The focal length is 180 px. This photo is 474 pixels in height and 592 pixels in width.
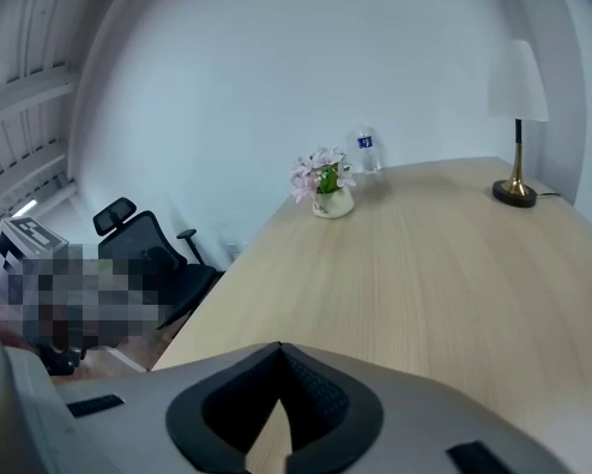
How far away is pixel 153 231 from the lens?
1.188 meters

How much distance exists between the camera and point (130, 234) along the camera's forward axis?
1041 mm

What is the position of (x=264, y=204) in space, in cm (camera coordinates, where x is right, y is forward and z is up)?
(-20.0, 113.1, 20.8)

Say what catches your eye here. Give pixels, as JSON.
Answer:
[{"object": "white lamp", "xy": [517, 115]}, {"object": "clear plastic water bottle", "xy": [367, 149]}]

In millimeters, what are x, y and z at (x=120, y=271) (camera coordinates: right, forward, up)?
(-1246, 938, -223)

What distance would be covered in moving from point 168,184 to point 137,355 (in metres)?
1.613

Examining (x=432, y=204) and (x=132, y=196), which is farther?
(x=132, y=196)

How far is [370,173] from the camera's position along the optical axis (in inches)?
30.94

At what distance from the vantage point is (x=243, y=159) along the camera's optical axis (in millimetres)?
996

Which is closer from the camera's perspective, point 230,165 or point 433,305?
point 433,305

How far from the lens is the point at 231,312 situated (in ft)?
1.099

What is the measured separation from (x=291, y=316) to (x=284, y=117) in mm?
887

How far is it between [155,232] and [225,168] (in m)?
0.782

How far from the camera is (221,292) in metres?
0.406

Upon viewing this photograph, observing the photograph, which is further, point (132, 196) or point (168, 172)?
point (132, 196)

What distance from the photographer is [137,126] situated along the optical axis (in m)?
1.065

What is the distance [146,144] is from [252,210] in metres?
1.109

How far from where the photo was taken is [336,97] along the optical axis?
692mm
